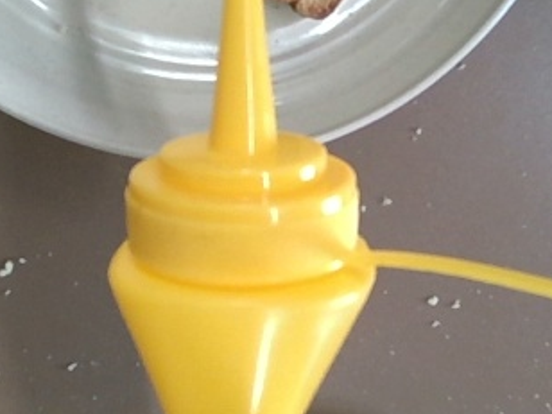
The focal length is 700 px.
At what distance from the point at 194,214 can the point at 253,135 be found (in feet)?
0.061

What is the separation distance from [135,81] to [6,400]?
0.446ft

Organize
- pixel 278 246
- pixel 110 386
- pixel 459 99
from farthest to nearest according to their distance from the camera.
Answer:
pixel 110 386
pixel 459 99
pixel 278 246

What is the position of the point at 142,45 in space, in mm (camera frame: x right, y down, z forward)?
(-38, -46, 200)

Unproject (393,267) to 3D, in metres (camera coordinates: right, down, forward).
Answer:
(0.048, 0.025, 0.281)

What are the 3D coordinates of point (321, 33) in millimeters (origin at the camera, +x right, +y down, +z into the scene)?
(14, -53, 212)

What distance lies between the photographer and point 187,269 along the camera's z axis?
0.107m

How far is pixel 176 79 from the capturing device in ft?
0.670

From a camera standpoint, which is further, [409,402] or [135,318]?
[409,402]

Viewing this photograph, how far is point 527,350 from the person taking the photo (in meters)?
0.338

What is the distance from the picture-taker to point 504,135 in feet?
0.864

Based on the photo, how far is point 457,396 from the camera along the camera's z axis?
1.113ft

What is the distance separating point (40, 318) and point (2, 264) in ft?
0.086

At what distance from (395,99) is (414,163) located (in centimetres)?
5.6

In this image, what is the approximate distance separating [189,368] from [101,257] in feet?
0.454

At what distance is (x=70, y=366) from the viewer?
26.0 centimetres

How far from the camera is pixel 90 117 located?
0.620ft

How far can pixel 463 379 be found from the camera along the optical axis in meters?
0.334

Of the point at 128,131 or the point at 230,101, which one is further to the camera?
the point at 128,131

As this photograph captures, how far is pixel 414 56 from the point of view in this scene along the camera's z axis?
20.9 centimetres

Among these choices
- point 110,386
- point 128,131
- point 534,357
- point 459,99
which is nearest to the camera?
point 128,131
